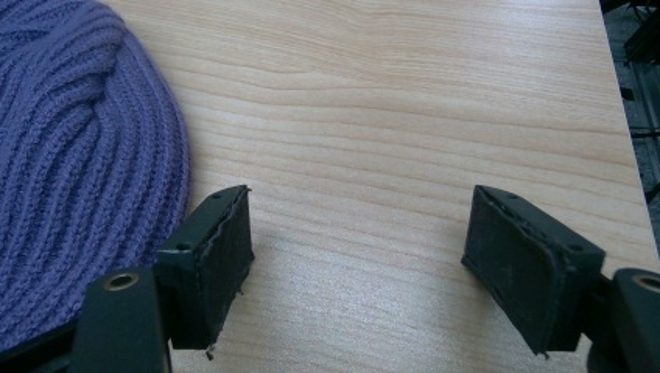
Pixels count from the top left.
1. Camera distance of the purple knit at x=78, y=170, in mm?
111 millimetres
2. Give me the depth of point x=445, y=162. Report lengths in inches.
4.9 inches
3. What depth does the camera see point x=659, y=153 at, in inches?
29.9 inches
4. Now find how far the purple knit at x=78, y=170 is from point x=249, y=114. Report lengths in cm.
6.1 centimetres
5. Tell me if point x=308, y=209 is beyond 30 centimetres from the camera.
no
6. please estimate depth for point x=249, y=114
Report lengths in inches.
5.3 inches
